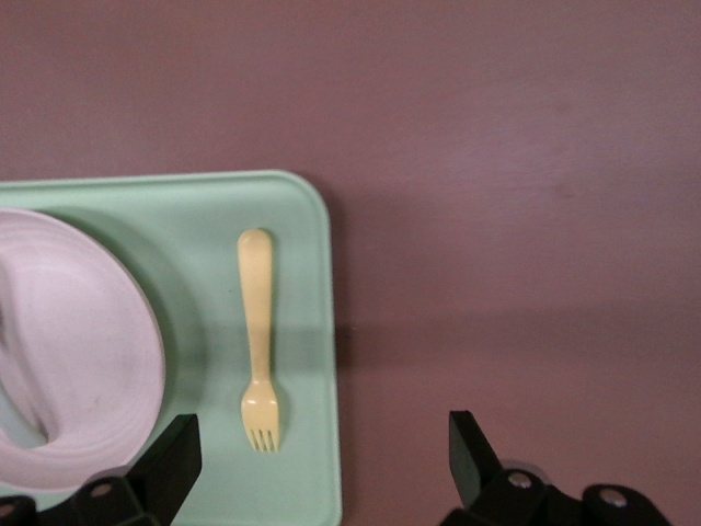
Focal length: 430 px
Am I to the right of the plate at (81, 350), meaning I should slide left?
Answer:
Yes
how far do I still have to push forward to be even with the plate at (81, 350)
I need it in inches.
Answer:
5.0 inches
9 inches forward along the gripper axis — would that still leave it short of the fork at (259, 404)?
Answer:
No
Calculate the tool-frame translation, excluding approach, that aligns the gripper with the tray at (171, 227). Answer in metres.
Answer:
0.105 metres to the left, 0.071 metres up
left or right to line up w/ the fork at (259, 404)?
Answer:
Left
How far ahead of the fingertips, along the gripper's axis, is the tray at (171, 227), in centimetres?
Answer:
11.8 centimetres
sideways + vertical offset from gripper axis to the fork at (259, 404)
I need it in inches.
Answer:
2.0 inches to the left, 1.9 inches down
